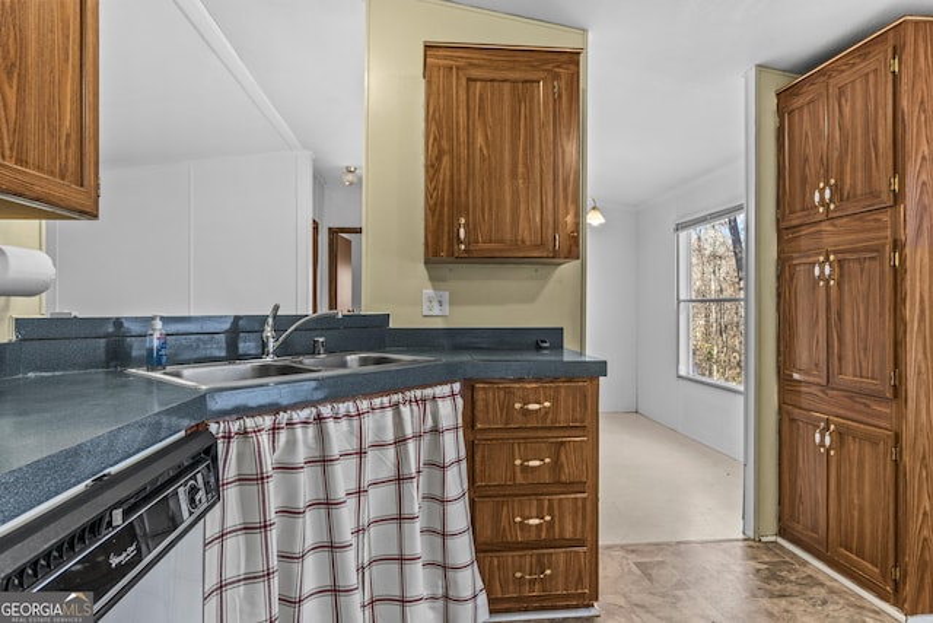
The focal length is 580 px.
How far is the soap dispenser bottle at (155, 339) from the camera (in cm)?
176.4
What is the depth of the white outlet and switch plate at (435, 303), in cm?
261.9
